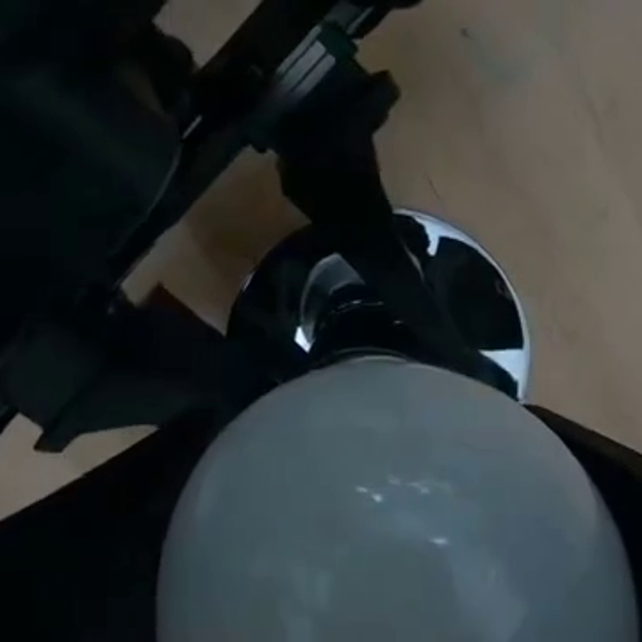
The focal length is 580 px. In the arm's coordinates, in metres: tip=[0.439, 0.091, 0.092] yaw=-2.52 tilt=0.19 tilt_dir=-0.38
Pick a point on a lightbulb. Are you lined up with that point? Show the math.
Lightbulb: pixel (396, 491)
Going straight down, the gripper lands at: (367, 422)
Gap right in the image: about 0.003 m
Gap up in the image: about 0.010 m, after correcting for the viewing angle (in raw pixels, the point is below the landing spot)
Image right, in the arm's axes = (cos(yaw), sin(yaw)) = (cos(-2.52), sin(-2.52)) = (-0.813, -0.582)
Image up, in the arm's axes = (-sin(yaw), cos(yaw)) = (0.582, -0.813)
Move = gap right * image right + gap up * image up = 0.003 * (-0.813, -0.582) + 0.010 * (0.582, -0.813) = (0.003, -0.010) m
Goal = tip + move = (0.439, 0.091) + (0.003, -0.010) = (0.442, 0.081) m
Length of the move = sqrt(0.003^2 + (-0.010)^2) = 0.010 m
Lined up (within 0.02 m)? 0.010 < 0.02, so yes
